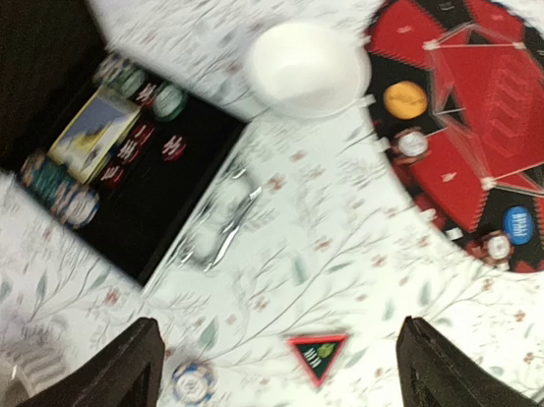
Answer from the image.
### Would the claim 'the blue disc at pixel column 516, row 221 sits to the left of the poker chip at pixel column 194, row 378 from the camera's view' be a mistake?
Yes.

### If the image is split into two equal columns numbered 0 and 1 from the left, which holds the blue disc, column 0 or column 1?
Column 1.

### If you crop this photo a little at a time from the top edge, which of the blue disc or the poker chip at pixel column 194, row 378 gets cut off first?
The blue disc.

